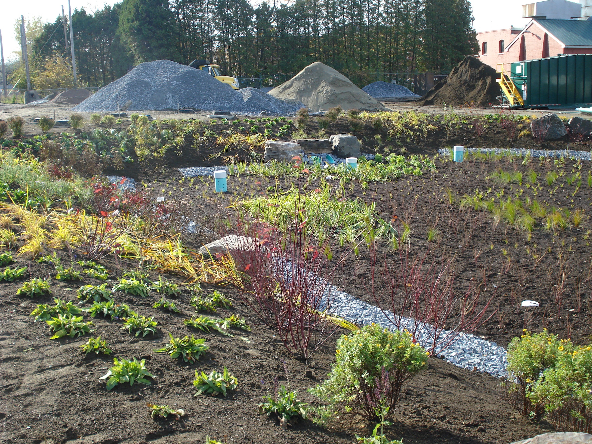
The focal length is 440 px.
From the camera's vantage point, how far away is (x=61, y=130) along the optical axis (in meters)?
11.2

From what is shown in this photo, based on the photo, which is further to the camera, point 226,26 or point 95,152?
point 226,26

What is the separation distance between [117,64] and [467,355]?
4351 centimetres

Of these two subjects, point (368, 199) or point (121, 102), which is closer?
point (368, 199)

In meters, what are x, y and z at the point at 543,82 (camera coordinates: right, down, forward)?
(11.05, -6.23, 19.67)

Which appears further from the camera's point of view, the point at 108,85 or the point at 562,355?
the point at 108,85

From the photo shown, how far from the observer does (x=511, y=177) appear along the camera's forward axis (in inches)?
313

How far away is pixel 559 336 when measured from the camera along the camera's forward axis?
3.56 m

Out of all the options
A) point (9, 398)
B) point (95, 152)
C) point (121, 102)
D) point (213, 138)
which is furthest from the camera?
point (121, 102)

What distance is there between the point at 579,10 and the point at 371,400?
48464 millimetres

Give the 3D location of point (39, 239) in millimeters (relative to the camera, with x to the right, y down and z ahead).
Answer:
(-2268, 153, 3904)

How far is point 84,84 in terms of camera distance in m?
36.2

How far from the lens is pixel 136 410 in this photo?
2068mm

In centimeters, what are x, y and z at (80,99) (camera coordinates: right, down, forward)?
(-1224, -694, 2505)

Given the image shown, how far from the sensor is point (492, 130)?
13.1m

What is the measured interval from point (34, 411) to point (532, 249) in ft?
16.2

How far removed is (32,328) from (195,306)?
117 centimetres

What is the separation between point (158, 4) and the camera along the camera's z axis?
34281 millimetres

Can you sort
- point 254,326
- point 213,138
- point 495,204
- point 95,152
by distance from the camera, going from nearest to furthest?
point 254,326
point 495,204
point 95,152
point 213,138

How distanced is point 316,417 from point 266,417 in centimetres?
24

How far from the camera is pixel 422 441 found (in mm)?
2113

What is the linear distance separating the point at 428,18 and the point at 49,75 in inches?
1205

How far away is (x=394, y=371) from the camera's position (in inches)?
89.0
